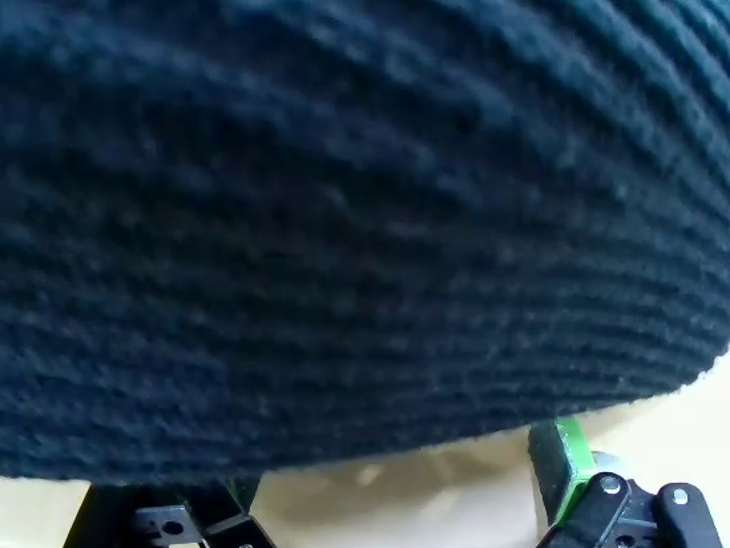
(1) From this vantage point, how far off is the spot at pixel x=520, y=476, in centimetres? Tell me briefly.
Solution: Looks like 23.7 centimeters.
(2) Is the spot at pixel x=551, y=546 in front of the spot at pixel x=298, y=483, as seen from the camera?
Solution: Yes.
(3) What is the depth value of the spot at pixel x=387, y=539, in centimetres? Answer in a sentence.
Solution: I'd say 21.7 centimeters.
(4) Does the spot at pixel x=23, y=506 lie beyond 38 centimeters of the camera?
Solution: No.
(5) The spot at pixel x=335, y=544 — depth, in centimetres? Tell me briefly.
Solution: Roughly 21.6 centimeters.
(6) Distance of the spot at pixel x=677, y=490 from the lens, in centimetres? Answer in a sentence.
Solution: That's 10.8 centimeters.
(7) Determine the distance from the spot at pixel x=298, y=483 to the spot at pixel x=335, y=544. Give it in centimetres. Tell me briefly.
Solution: Around 3.9 centimeters.
